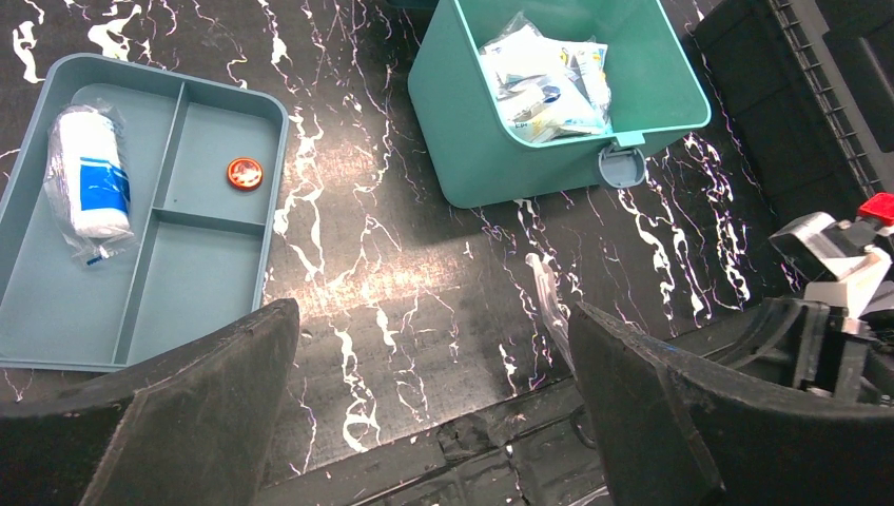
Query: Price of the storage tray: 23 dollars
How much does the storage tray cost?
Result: The storage tray costs 23 dollars.
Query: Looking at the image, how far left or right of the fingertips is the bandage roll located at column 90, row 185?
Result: Left: 8.7 inches
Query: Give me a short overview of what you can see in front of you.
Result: A dark surface with white marble-like veins holds a blue-grey divided tray on the left and a green bin near the top. The tray contains a wrapped white roll with a blue label and a small round red-orange item, while the bin holds some plastic-wrapped packets. Dark gripper fingers reach in from the bottom, and some black equipment is visible on the right.
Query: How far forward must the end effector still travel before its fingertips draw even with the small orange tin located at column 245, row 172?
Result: About 7.6 inches
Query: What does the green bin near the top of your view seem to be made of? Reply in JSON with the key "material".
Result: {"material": "plastic"}
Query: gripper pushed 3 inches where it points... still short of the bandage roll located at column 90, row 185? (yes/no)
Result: Yes
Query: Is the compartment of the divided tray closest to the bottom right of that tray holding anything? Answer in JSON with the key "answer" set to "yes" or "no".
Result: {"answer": "no"}
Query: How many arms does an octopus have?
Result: An octopus has eight arms.
